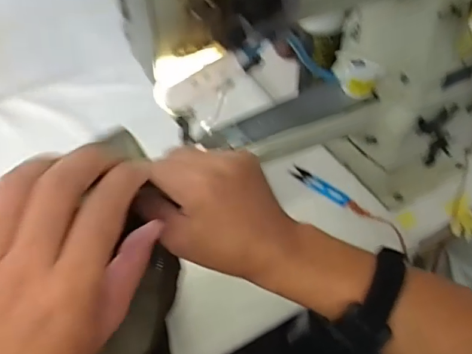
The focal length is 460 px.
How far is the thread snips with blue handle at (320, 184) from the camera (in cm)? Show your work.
Endpoints: (291, 169), (350, 203)
Physical size ≈ 9.4 cm
Size in pixels = sqrt((350 - 291)^2 + (203 - 169)^2) = 68 px
Distance from the camera = focal length * physical size / size in pixels = 460 * 9.4 / 68 = 63.6 cm
